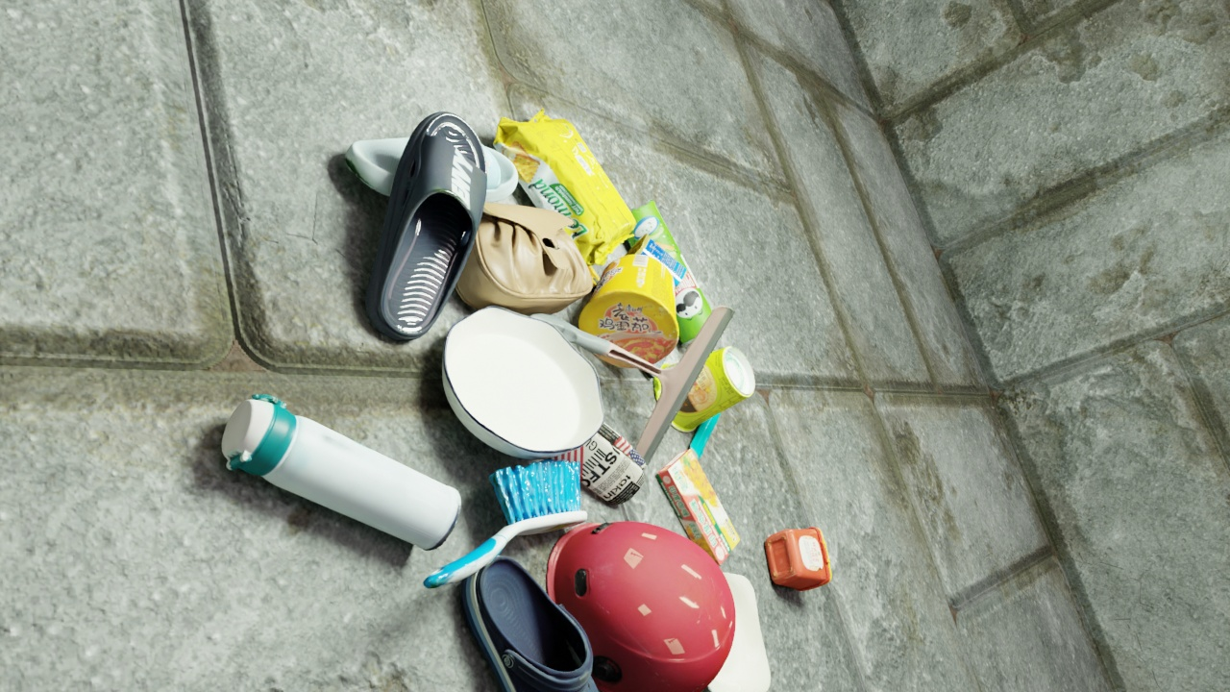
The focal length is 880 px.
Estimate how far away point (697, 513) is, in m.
1.25
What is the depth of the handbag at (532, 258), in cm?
112.4
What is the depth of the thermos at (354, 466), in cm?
81.5
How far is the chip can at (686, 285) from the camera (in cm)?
142.2
